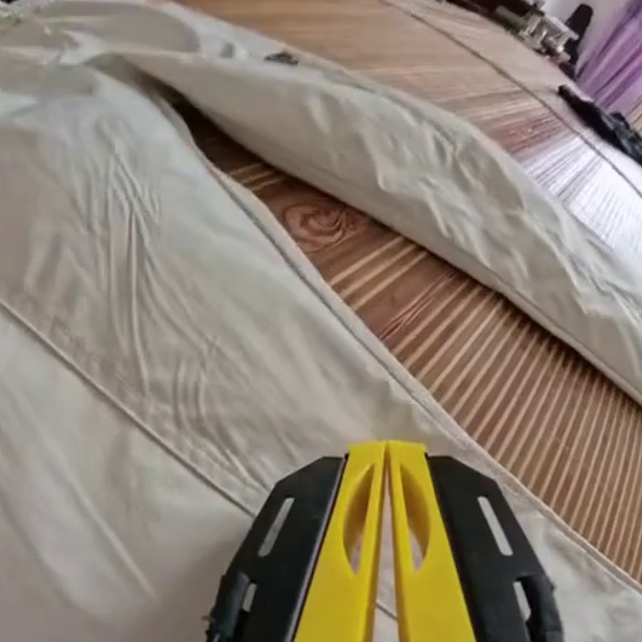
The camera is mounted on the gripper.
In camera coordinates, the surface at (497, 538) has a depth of 6.9 centimetres.
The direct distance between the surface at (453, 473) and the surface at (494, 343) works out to 21.9 centimetres.
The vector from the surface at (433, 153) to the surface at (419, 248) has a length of 11.0 centimetres.
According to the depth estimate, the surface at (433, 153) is 35.8 centimetres from the camera.
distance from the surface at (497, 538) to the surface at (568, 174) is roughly 77.4 centimetres
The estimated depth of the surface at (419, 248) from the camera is 32.1 centimetres.
